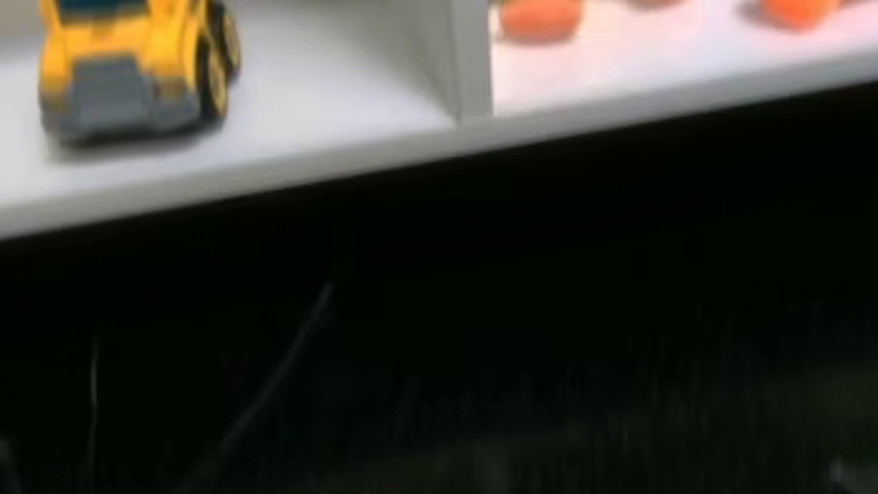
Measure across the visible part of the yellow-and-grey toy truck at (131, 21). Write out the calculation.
True size ≈ 7.2 cm
Endpoints: (43, 33), (226, 10)
Size in pixels = √((226 - 43)² + (33 - 10)²) = 184 px
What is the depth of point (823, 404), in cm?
28.3
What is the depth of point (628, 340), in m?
0.321
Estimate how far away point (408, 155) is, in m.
0.292
